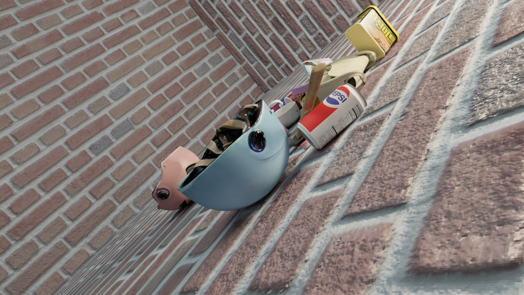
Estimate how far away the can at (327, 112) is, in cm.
75.4
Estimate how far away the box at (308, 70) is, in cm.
121.9
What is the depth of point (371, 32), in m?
1.05
